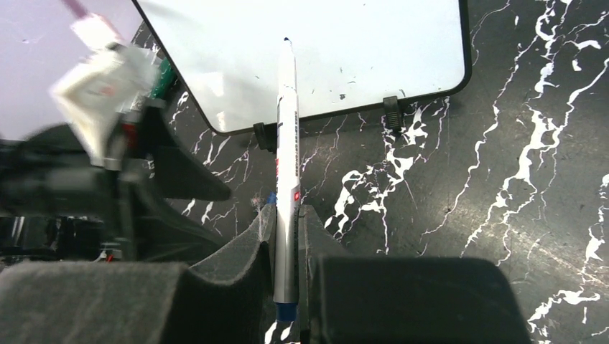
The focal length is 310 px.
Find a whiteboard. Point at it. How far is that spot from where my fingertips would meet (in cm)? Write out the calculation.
Where the fingertips would meet: pixel (288, 212), depth ≈ 14.9 cm
Whiteboard: pixel (379, 49), depth ≈ 27.2 cm
Ahead = object depth - fingertip depth = 27.2 - 14.9 = 12.3 cm
Right of the fingertips ≈ 7.3 cm
Down from the fingertips ≈ -12.8 cm
Distance = √(ahead² + right² + down²) = √(12.3² + 7.3² + (-12.8)²) = 19.2 cm
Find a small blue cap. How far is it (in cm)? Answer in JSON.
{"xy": [286, 308], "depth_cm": 11.5}
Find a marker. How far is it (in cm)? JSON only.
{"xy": [288, 154], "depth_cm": 13.6}
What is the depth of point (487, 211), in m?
0.261
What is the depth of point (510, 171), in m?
0.261
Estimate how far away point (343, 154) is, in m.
0.338
